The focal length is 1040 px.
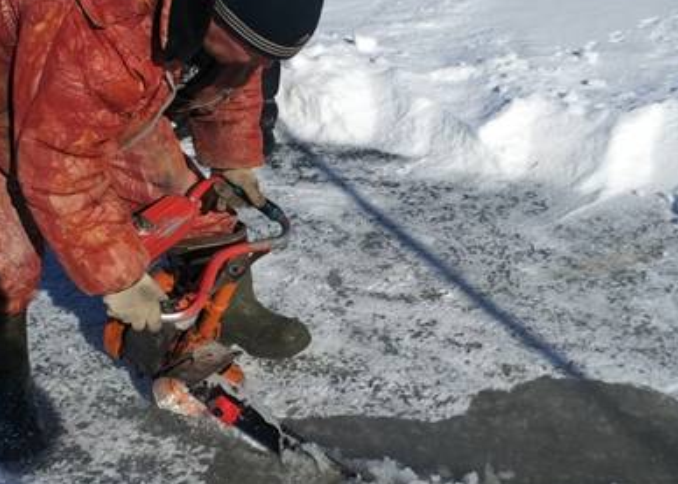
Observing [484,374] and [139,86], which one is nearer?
[139,86]

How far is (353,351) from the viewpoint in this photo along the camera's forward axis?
3670 mm

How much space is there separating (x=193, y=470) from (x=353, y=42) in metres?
3.56

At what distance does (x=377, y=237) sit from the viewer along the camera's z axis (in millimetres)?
4413

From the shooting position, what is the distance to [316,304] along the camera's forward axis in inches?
156

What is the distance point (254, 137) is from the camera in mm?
3360

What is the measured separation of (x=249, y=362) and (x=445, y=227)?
1.22 metres

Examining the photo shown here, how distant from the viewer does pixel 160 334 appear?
10.1ft

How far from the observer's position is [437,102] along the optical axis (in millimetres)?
5249

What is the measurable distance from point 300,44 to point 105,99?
482 millimetres

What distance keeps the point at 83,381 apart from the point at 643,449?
1.87 metres

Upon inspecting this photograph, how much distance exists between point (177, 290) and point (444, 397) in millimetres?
945

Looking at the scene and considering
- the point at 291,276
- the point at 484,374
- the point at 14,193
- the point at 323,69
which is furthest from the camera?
the point at 323,69

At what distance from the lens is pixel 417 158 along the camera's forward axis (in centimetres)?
509

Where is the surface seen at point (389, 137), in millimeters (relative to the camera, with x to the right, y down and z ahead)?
(258, -527, 5279)

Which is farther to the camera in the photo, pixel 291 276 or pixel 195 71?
pixel 291 276

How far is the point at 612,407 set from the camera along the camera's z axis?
3291 millimetres

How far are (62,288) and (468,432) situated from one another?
1.83 meters

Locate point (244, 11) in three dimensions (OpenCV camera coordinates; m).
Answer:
(-0.21, -0.50, 2.28)

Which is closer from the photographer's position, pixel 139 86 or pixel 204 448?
pixel 139 86

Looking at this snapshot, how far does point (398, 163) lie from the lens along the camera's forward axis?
5062 mm

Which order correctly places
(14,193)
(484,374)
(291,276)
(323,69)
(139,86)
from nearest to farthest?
(139,86), (14,193), (484,374), (291,276), (323,69)

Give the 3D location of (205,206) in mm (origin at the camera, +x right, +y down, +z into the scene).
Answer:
(-414, -111, 3224)
